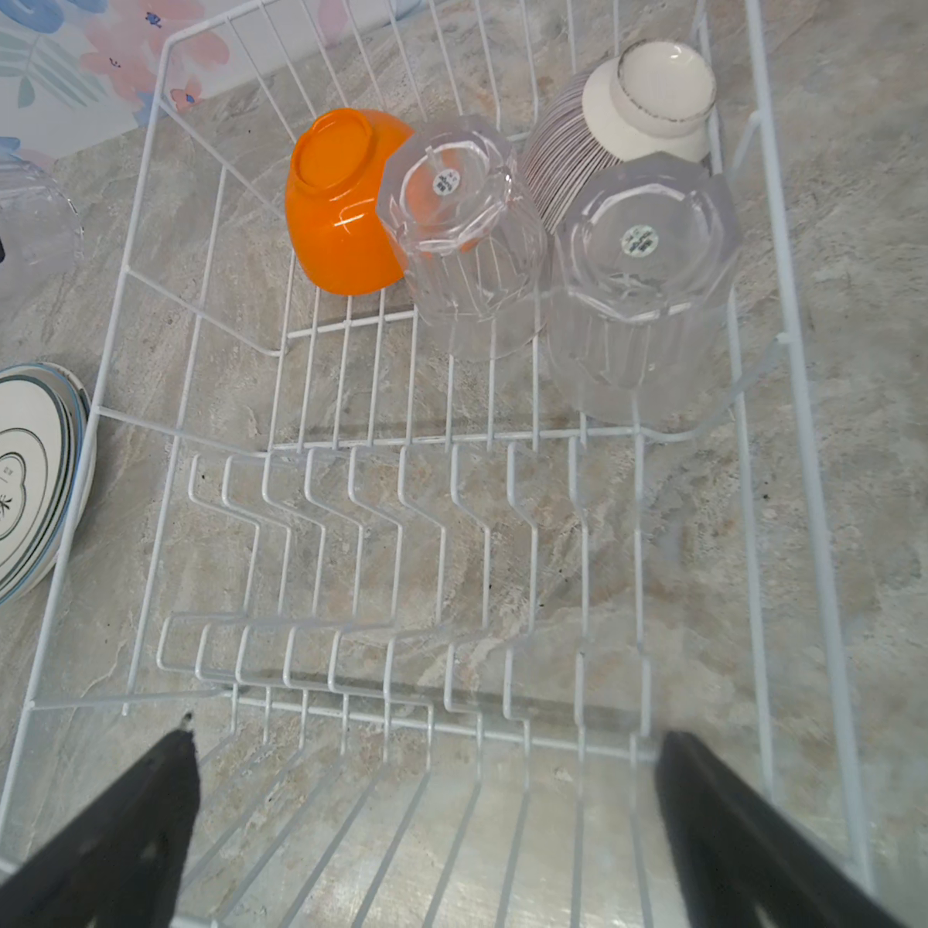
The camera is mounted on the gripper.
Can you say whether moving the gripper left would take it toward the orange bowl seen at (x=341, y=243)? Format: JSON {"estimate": true}
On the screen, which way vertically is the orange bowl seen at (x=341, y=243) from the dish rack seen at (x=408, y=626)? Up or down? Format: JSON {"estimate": "up"}
